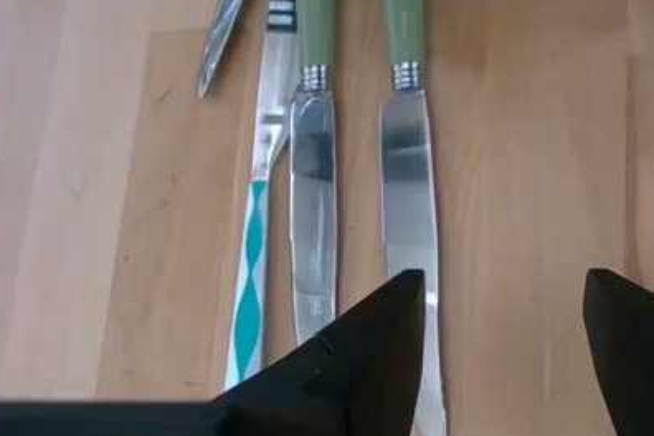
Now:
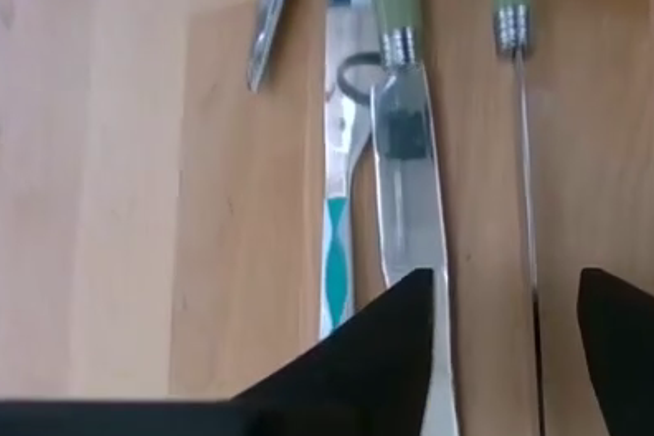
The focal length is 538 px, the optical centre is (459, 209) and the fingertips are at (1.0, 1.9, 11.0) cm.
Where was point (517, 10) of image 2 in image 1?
[409, 65]
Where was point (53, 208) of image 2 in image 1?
[10, 179]
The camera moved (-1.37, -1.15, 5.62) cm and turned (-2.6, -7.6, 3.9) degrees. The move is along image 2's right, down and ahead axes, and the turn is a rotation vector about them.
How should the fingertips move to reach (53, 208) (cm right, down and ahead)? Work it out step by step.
In image 1: (10, 179)
Lens distortion: small
Corrected for the turn = (10, 179) rotated by (2.6, 7.6, -3.9) degrees = (117, 184)
Disparity in x = 117 - 53 = 64 px
Pixels from centre = 117 - 459 = -342 px
Depth = (focal length * move right - pixels from centre * move ahead) / disparity = (538 * (-1.37) - (-342) * 5.62) / 64 = (-737.06 - (-1922.04)) / 64 = 1184.98 / 64 = 18.5 cm
Right of the camera ≈ -14.2 cm
Down from the camera ≈ 0.0 cm
From the fingertips = (right, down, depth) - fingertips = (-14.2, 0.0, 18.5) - (1.0, 1.9, 11.0) = (-15.2, -1.9, 7.5) cm
Between the fingers? no
